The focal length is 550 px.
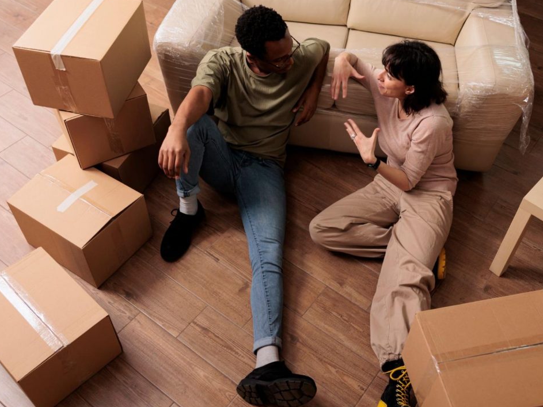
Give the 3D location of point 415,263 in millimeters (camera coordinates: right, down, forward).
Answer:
(451, 188, 1703)

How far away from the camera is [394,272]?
5.62 feet

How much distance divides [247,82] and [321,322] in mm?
815

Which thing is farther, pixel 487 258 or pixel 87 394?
pixel 487 258

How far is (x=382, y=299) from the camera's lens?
1.70 meters

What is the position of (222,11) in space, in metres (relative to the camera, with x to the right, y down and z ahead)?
(-0.18, -0.72, 2.08)

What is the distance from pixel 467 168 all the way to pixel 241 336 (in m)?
1.10

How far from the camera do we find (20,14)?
9.45ft

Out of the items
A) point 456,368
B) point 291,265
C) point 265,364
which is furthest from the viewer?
point 291,265

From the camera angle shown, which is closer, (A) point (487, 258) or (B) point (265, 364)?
(B) point (265, 364)

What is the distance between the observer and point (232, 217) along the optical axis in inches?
80.5

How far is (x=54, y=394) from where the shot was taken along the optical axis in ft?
5.12

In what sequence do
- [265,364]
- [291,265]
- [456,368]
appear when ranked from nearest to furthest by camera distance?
1. [456,368]
2. [265,364]
3. [291,265]

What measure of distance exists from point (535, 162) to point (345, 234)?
3.25ft

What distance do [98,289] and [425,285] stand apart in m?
1.06

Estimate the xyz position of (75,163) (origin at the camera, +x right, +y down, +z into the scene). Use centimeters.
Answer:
(-66, -14, 191)

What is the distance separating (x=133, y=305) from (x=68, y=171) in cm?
50

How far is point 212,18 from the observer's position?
203cm

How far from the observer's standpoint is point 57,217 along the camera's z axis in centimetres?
176

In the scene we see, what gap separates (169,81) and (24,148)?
2.23ft

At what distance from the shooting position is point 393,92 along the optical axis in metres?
1.65

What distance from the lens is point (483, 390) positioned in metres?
1.23

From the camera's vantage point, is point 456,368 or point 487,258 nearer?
point 456,368
